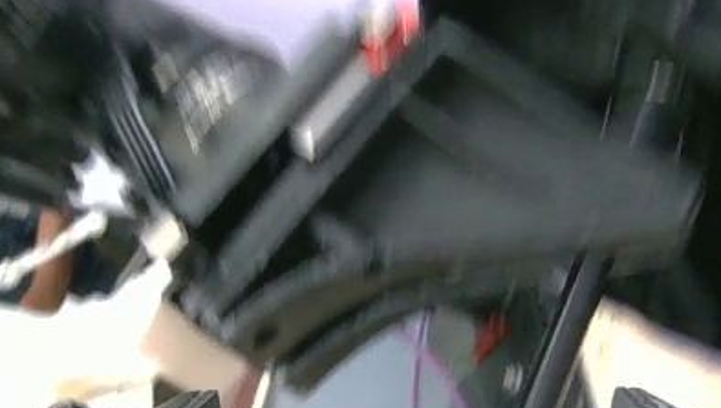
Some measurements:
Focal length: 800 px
Seen from the camera, the spot at column 123, row 379 lies at a depth of twenty-one centimetres.
Seen from the camera, the spot at column 480, row 279 lies at a depth of twenty-one centimetres.
In this image, the depth of the spot at column 61, row 114 is roughly twenty-four centimetres.
From the lens, the spot at column 648, row 171 is about twenty centimetres away.
The spot at column 429, row 381 appears at a camera distance of sixty-nine centimetres.
From the viewpoint of this photo, the spot at column 66, row 17 is twenty-two centimetres away.
The z-distance from the camera to the spot at column 290, row 136 is twenty-one centimetres.
From the spot at column 66, row 17 to the spot at column 648, row 171 it is sixteen centimetres.
